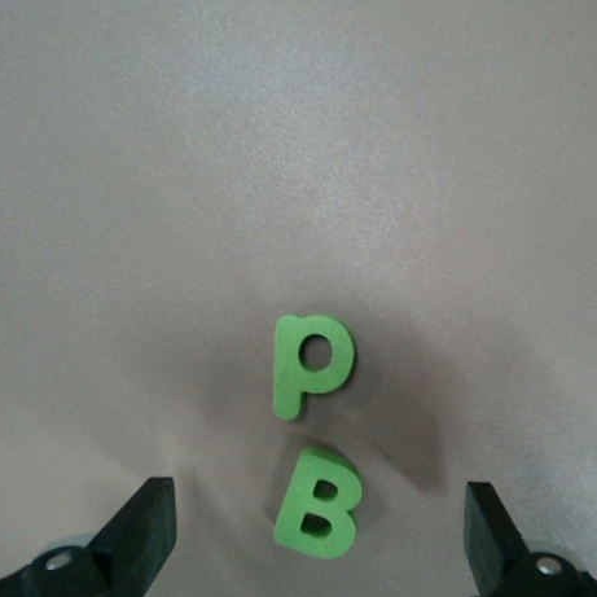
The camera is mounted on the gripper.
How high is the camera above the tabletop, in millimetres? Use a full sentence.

The lens's height over the tabletop is 160 mm.

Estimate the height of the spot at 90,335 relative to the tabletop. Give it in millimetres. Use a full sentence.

The spot at 90,335 is 0 mm above the tabletop.

